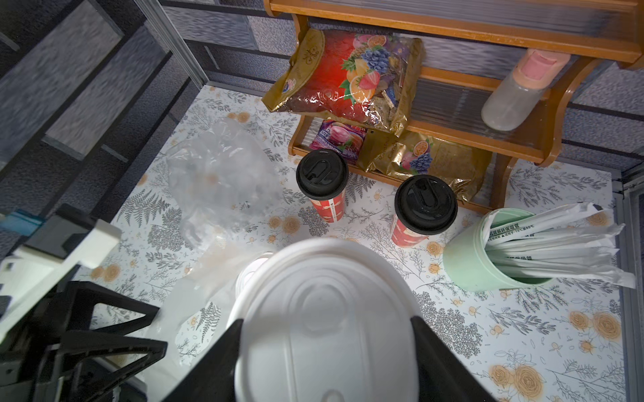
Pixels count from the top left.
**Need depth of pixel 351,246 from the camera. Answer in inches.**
3.9in

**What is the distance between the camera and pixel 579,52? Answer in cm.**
25.8cm

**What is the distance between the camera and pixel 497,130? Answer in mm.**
384mm

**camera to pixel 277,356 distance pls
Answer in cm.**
8.1cm

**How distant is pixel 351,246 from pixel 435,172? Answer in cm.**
44.4cm

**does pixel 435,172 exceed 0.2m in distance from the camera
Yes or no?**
Yes

